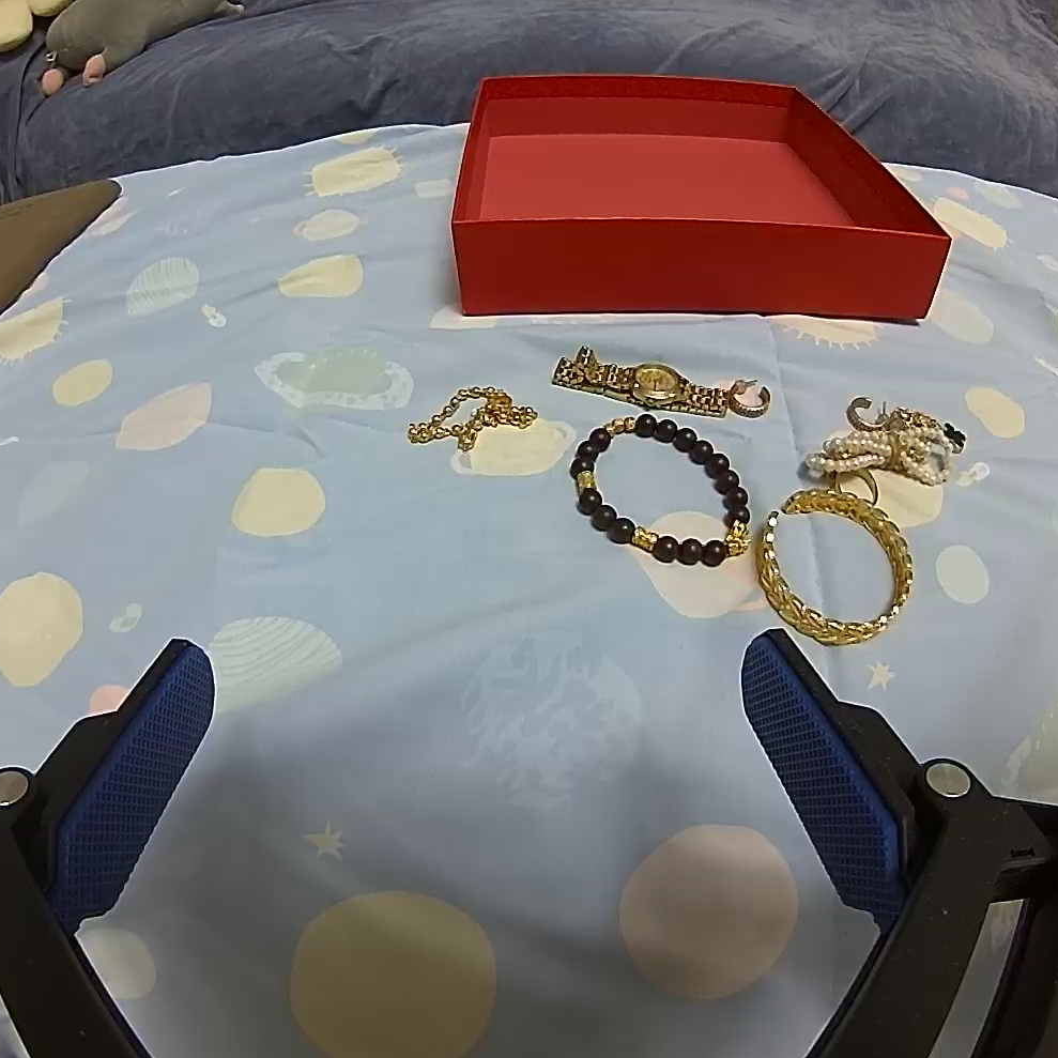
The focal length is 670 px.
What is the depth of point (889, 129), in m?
0.736
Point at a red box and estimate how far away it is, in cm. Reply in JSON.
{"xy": [600, 194], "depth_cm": 38.1}
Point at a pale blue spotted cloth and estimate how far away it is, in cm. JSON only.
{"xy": [476, 859], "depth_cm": 14.7}
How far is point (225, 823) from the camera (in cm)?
15.3
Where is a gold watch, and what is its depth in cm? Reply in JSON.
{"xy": [654, 386], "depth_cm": 25.6}
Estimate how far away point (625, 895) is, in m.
0.137
